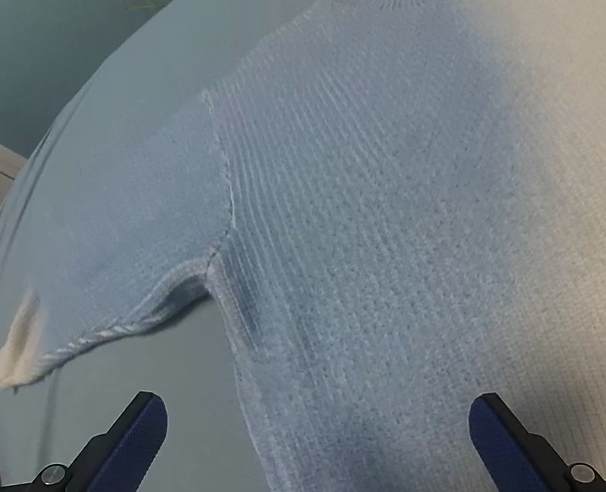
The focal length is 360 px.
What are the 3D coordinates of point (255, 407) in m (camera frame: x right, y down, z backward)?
(-0.037, 0.119, -0.249)

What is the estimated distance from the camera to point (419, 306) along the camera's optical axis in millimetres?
231

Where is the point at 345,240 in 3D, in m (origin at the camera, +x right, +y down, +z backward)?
(0.032, -0.005, -0.271)

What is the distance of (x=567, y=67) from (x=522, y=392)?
28.4cm

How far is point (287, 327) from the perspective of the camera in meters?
0.260

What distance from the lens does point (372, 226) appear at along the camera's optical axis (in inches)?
10.45

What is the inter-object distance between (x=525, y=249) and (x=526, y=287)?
2.7cm

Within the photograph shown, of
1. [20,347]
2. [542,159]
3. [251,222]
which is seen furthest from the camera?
[20,347]

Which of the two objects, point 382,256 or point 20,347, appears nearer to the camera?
point 382,256

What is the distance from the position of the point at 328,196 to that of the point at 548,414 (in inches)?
8.99

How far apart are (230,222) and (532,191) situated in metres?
0.249

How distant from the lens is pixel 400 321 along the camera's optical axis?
0.762ft

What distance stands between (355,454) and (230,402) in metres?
0.112

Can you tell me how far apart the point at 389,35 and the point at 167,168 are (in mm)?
293

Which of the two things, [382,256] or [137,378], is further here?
[137,378]

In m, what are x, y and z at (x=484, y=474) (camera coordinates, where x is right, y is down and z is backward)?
(0.112, 0.139, -0.170)

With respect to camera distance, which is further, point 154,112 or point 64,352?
point 154,112

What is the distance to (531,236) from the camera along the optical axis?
0.213 metres

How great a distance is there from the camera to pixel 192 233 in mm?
341

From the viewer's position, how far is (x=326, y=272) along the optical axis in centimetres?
26.7

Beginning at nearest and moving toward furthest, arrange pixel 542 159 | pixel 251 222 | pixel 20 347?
1. pixel 542 159
2. pixel 251 222
3. pixel 20 347

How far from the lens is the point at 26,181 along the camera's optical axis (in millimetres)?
741

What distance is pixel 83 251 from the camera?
0.444 meters
